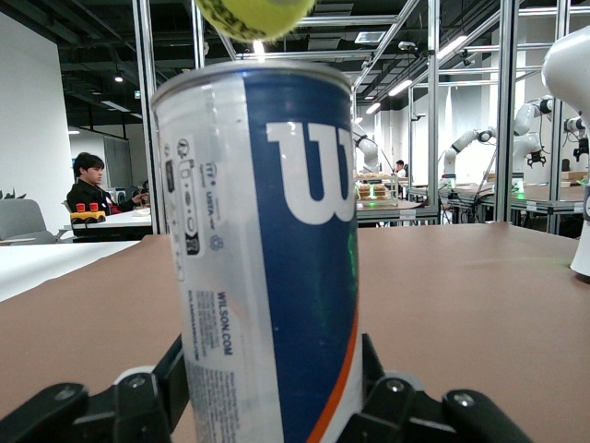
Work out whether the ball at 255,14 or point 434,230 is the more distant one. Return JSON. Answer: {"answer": "point 434,230"}
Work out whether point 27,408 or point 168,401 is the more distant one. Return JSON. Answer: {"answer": "point 168,401"}
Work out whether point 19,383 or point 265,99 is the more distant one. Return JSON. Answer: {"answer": "point 19,383"}
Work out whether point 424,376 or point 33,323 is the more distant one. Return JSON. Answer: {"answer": "point 33,323"}
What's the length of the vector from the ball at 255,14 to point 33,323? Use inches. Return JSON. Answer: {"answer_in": 20.9}
